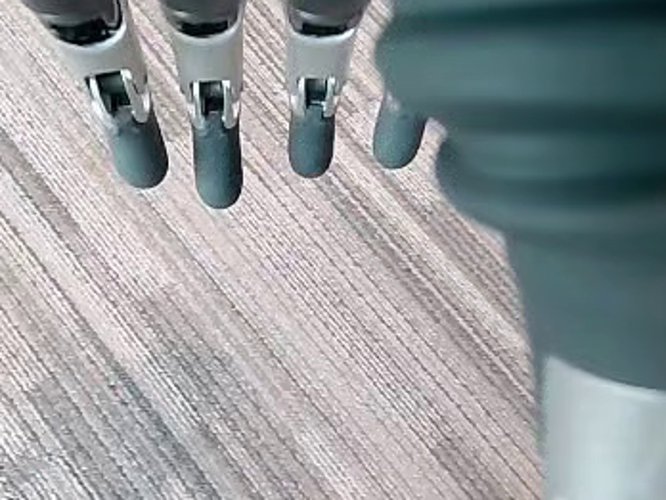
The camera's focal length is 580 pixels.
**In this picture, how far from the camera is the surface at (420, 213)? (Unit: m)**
The surface at (420, 213) appears at a camera distance of 0.529 m.

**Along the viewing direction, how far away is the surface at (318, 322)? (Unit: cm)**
Seen from the camera, the surface at (318, 322) lies at a depth of 48.3 cm.

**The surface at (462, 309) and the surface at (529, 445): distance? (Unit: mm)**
The surface at (462, 309) and the surface at (529, 445) are 120 mm apart.

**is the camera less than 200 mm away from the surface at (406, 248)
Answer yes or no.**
no

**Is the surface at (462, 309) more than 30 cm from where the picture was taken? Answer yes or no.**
yes

